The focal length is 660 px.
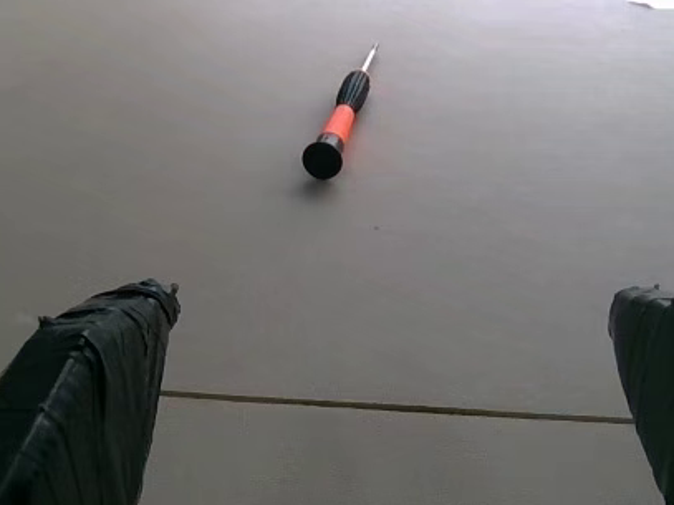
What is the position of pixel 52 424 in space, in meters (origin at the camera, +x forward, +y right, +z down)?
(0.061, -0.027, 0.016)

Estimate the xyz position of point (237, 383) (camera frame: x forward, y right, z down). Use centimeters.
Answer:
(18.7, -2.9, 3.8)

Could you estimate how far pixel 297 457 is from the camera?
0.168 m

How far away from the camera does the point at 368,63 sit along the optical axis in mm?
381

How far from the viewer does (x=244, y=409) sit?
18.0 centimetres

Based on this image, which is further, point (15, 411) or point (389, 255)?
point (389, 255)

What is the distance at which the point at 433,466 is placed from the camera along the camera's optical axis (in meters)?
0.166

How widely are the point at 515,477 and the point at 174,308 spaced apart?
0.102 meters

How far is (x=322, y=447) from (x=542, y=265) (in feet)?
0.351

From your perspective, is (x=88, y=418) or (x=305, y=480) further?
(x=305, y=480)

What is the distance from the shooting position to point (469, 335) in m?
0.203

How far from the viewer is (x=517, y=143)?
30.6 centimetres

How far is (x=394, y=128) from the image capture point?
1.044 ft

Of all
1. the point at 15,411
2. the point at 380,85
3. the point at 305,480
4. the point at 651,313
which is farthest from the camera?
the point at 380,85

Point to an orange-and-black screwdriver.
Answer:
[340, 121]

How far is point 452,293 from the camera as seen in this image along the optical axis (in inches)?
8.58

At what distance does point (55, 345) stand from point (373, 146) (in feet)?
0.794

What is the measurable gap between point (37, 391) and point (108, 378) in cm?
1.0
